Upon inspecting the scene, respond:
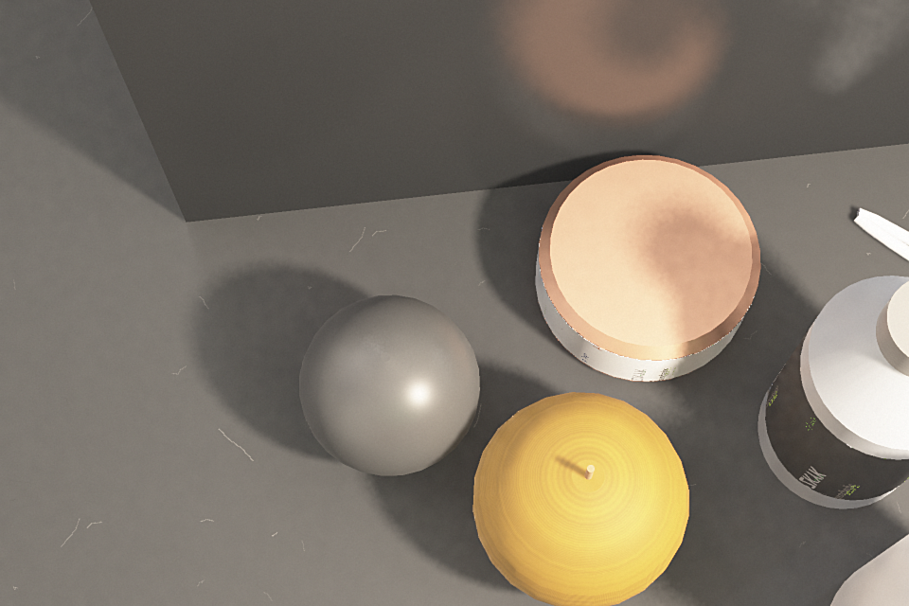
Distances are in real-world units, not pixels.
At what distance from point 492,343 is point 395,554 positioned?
92 mm

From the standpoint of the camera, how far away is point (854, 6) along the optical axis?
1.636ft

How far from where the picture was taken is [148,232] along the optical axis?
59.6 centimetres

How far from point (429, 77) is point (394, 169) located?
0.072 metres

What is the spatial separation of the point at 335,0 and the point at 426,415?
0.480 ft

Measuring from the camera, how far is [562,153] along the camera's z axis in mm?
580

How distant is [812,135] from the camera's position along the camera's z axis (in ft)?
1.940

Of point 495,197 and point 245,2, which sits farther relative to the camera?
point 495,197

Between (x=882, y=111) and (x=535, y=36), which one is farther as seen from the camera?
(x=882, y=111)

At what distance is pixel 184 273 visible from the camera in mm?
590

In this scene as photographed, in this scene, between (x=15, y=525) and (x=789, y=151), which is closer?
(x=15, y=525)

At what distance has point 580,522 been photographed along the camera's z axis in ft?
1.589

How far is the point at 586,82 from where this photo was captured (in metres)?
0.527

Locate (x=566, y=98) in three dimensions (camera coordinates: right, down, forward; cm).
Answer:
(4.1, -7.5, 53.7)

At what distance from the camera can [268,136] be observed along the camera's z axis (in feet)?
1.762

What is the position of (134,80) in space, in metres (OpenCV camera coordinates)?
(-0.107, -0.074, 0.489)

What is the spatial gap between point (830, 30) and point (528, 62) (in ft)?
0.352

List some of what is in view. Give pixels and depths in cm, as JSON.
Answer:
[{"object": "can", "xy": [646, 267], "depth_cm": 55.3}]
